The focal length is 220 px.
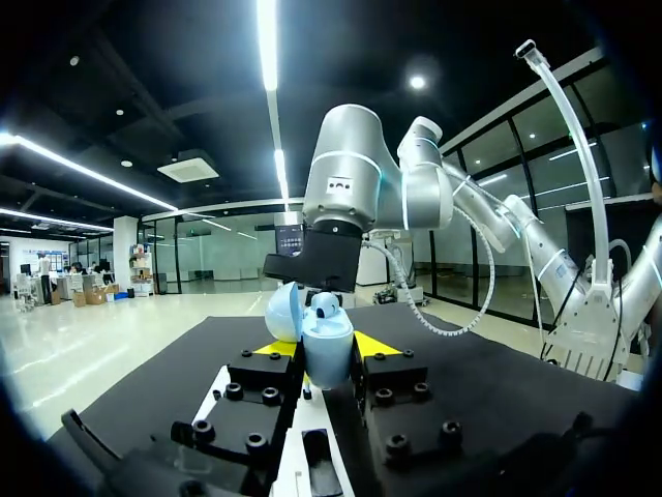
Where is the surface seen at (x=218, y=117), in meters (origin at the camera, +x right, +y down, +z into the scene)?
(-1.508, -1.760, 2.155)

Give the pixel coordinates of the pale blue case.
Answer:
[328, 362]

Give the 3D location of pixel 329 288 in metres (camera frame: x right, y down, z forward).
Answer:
(-0.005, 0.039, 0.231)

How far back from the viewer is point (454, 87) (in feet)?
5.717

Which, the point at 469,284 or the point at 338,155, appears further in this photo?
the point at 469,284

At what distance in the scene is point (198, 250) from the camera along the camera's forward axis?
4724 millimetres

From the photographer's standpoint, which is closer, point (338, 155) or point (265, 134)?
point (338, 155)

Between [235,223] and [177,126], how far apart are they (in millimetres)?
2993

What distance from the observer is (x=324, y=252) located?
244 mm

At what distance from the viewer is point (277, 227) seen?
4.535 metres

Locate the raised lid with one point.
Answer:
(284, 312)

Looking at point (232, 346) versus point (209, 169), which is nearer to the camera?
point (232, 346)

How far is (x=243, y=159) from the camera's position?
3342 mm

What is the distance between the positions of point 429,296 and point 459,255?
37.69 inches

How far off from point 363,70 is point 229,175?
321.6 centimetres

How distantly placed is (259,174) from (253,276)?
7.532 feet

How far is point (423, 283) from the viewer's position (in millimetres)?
3680

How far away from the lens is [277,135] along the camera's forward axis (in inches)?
98.22

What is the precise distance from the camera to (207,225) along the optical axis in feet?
15.702
